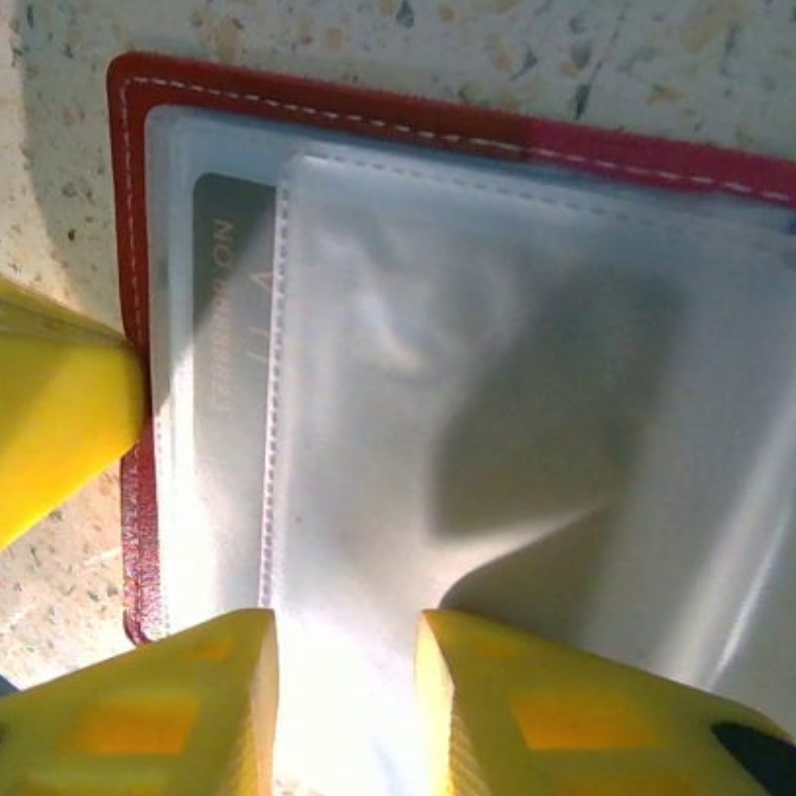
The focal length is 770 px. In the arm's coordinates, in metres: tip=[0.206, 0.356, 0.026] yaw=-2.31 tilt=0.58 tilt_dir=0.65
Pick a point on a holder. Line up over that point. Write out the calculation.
Holder: pixel (127, 162)
Going straight down, the gripper lands at: (403, 589)
Offset right in the image ≈ -0.044 m
Offset up in the image ≈ 0.054 m
Image right, in the arm's axes = (cos(yaw), sin(yaw)) = (cos(-2.31), sin(-2.31)) = (-0.674, -0.739)
Image up, in the arm's axes = (-sin(yaw), cos(yaw)) = (0.739, -0.674)
Move = offset right * image right + offset up * image up = -0.044 * (-0.674, -0.739) + 0.054 * (0.739, -0.674) = (0.070, -0.004) m
Goal = tip + move = (0.206, 0.356) + (0.070, -0.004) = (0.276, 0.352) m
Length of the move = sqrt(0.070^2 + (-0.004)^2) = 0.070 m
Lined up to begin with (within 0.02 m)? 0.070 >= 0.02, so no
